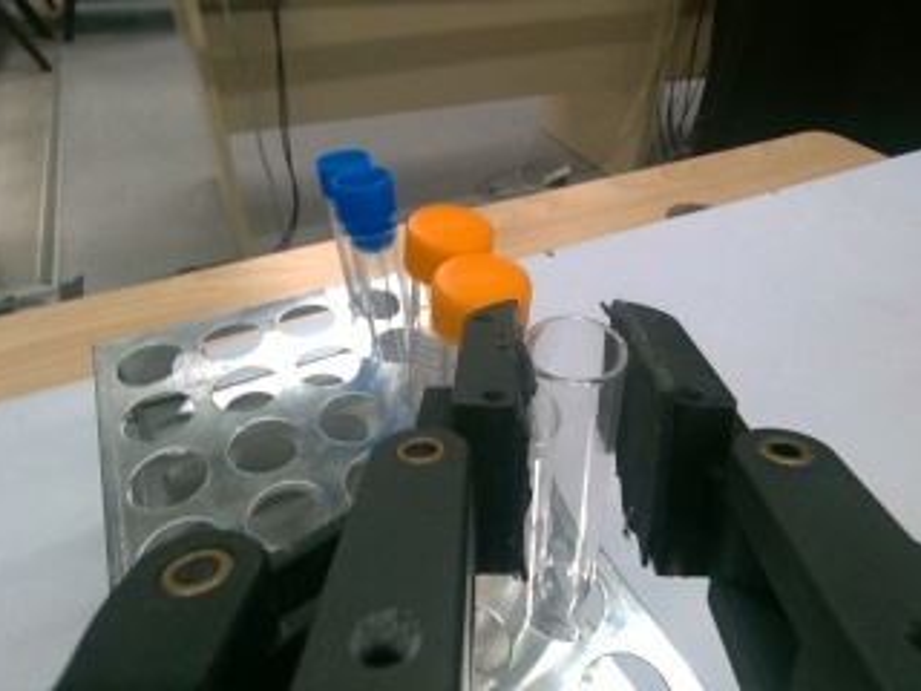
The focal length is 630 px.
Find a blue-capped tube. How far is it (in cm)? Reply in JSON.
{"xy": [364, 185], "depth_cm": 16.6}
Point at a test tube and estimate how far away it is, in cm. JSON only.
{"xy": [579, 476], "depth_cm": 9.4}
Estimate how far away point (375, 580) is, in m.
0.06
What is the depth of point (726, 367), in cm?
30.8
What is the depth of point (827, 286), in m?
0.37
